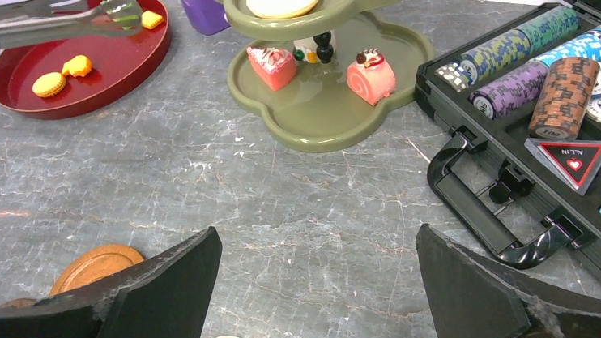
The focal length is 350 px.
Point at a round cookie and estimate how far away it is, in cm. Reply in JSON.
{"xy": [49, 84], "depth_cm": 54.2}
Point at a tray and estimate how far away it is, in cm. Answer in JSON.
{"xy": [298, 109], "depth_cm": 45.1}
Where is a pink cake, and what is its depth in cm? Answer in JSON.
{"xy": [372, 81], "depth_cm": 40.8}
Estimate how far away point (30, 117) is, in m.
0.523
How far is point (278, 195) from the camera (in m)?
0.394
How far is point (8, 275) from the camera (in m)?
0.389
